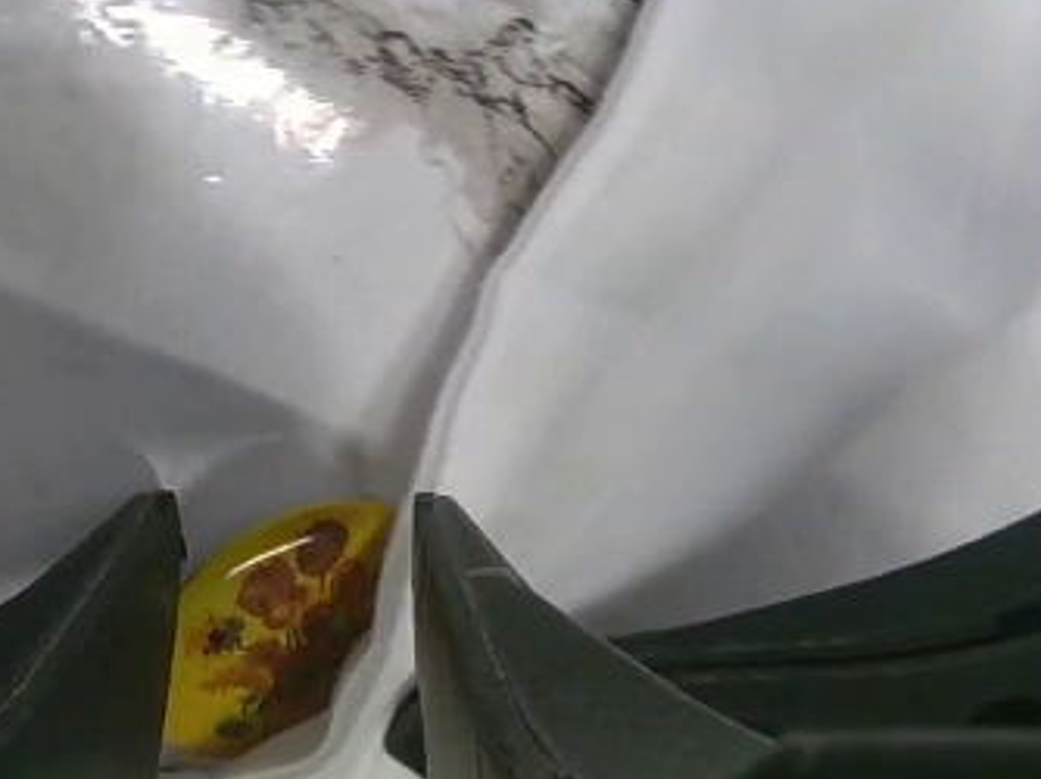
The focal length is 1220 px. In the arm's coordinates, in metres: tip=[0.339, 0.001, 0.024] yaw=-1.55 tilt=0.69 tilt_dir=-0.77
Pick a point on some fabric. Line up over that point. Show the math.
Fabric: pixel (939, 207)
Spot straight below the gripper: (249, 486)
Offset right in the picture ≈ 0.129 m
Offset up in the picture ≈ 0.019 m
Picture right, in the arm's axes = (cos(yaw), sin(yaw)) = (cos(-1.55), sin(-1.55)) = (0.021, -1.000)
Picture up, in the arm's axes = (-sin(yaw), cos(yaw)) = (1.000, 0.021)
Move = offset right · picture right + offset up · picture up = 0.129 · (0.021, -1.000) + 0.019 · (1.000, 0.021) = (0.022, -0.129) m
New position = tip + move = (0.339, 0.001) + (0.022, -0.129) = (0.361, -0.128) m
Distance to move = √(0.022² + (-0.129)²) = 0.131 m
Already lined up (within 0.02 m)? 0.131 ≥ 0.02, so no
